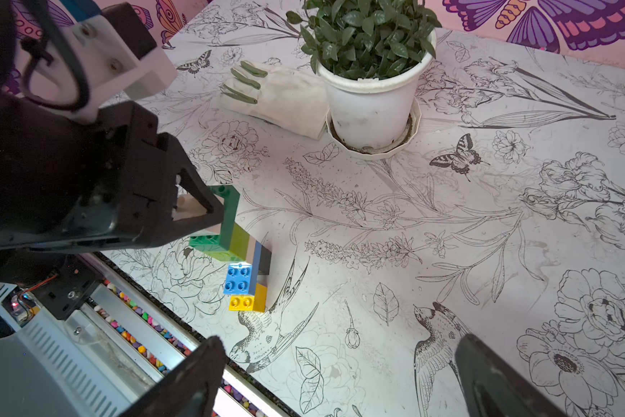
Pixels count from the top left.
[request] How far to the side of the end effector does the giraffe at pixel column 239, row 278 lie? Measure in inches. Format: JSON Count right as positive.
[reply] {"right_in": -4.9}
[request] how far away is the giraffe at pixel column 239, row 278 from the camera in this shot
Measure in inches. Format: JSON
[reply] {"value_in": 11.7}
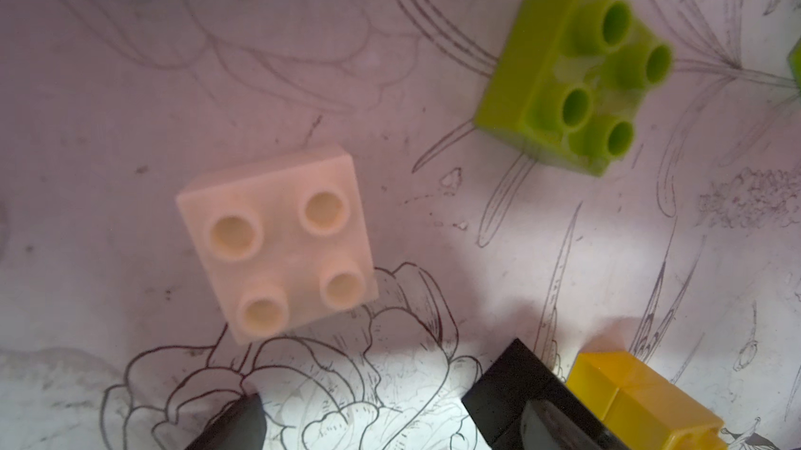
[request] How far to the side of the end effector does the white brick at pixel column 277, row 245 lie? Measure in inches. Format: JSON Count right as positive.
[reply] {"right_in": -0.9}
[request] how far away is the lime brick at pixel column 571, row 71 from the camera in this shot
Measure in inches. Format: JSON
[reply] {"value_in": 2.7}
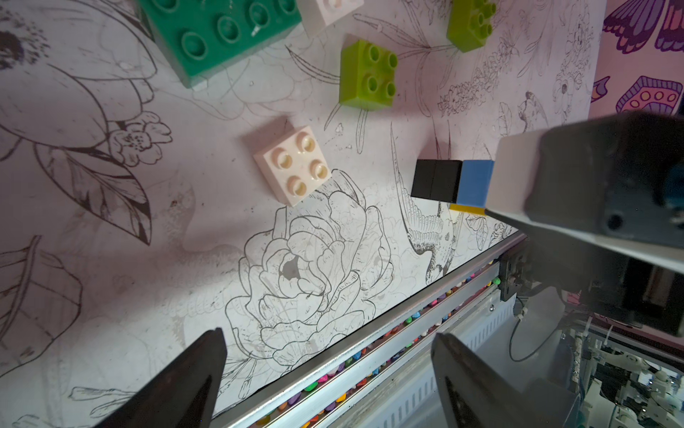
[request] How far to the side of the end effector does the white brick lie? Measure in inches. Format: JSON Count right as positive.
[reply] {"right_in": -0.8}
[request] how far away is the white brick from the camera in this shot
Measure in inches. Format: JSON
[reply] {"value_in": 5.1}
